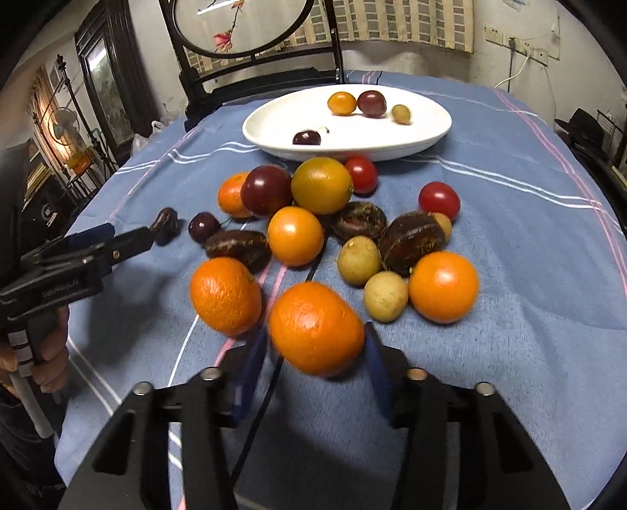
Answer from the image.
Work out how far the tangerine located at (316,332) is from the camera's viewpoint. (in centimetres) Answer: 9.0 centimetres
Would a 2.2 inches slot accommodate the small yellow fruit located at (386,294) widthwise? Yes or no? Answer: yes
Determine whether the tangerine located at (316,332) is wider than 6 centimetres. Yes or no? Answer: no
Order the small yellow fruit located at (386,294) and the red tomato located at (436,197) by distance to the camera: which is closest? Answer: the small yellow fruit
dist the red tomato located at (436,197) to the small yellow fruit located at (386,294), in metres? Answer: 0.084 metres
